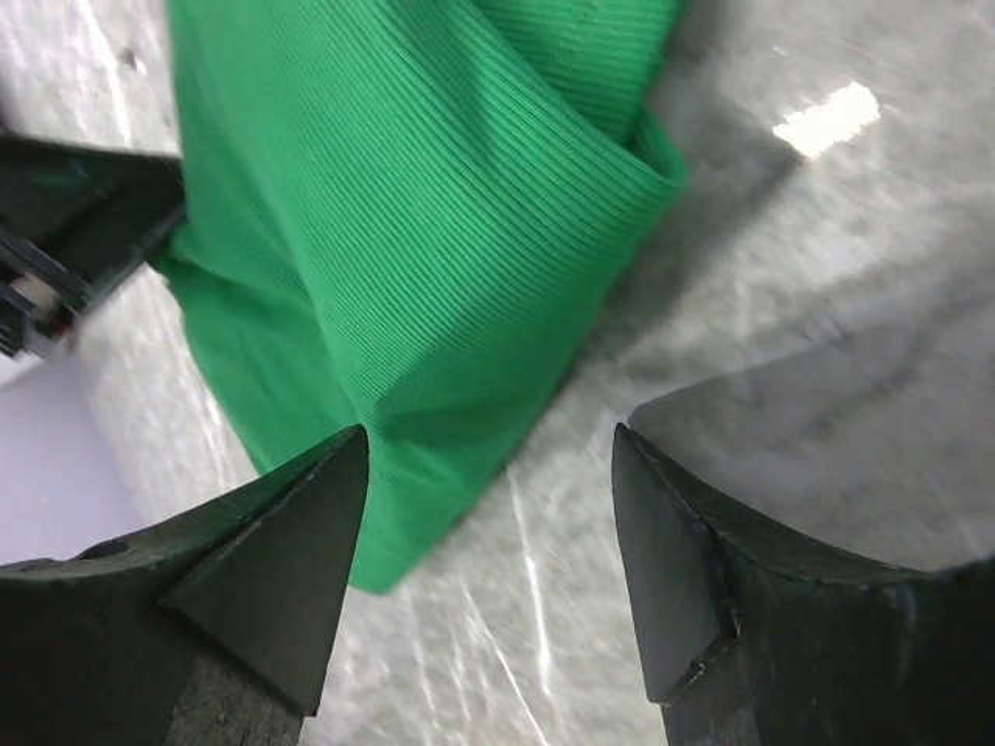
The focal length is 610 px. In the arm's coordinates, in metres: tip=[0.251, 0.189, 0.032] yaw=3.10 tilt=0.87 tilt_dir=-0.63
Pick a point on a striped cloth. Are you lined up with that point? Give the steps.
Striped cloth: at (429, 179)
Where the gripper would land, going straight down: (515, 431)
Error right in the image ≈ 0.005 m (measured in the arm's xy plane; from this camera angle, the point appears left of the landing spot)
Error up in the image ≈ 0.065 m
Image right, in the arm's axes = (cos(yaw), sin(yaw)) = (cos(3.10), sin(3.10)) = (-0.999, 0.042)
Image up, in the arm's axes = (-sin(yaw), cos(yaw)) = (-0.042, -0.999)
Move = error right × image right + error up × image up = 0.005 × (-0.999, 0.042) + 0.065 × (-0.042, -0.999) = (-0.008, -0.065) m
New position = tip + move = (0.251, 0.189) + (-0.008, -0.065) = (0.243, 0.124) m
Distance to move = √((-0.008)² + (-0.065)²) = 0.065 m
Lined up (within 0.02 m)? 0.065 ≥ 0.02, so no
